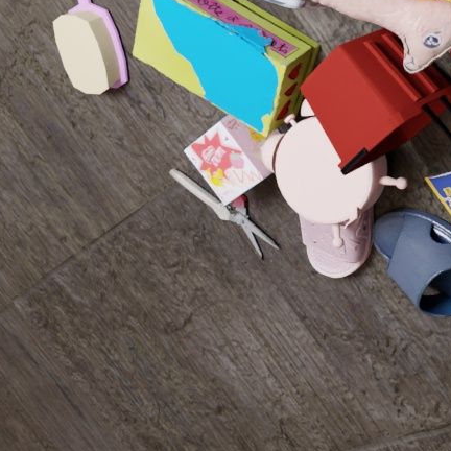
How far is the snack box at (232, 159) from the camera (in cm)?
126.4
